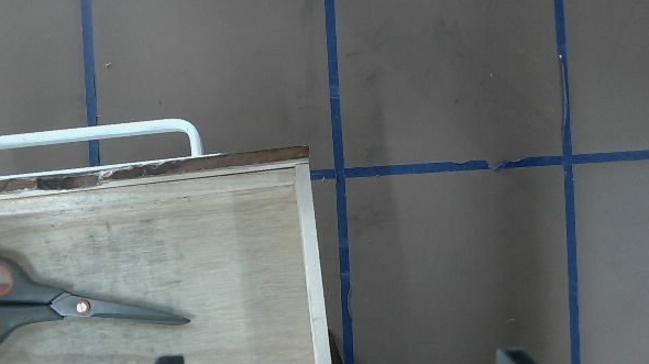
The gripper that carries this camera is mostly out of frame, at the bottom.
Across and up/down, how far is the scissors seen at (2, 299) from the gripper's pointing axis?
Left by 23.6 centimetres; down by 5.6 centimetres.
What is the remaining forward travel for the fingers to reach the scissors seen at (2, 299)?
21.3 centimetres.
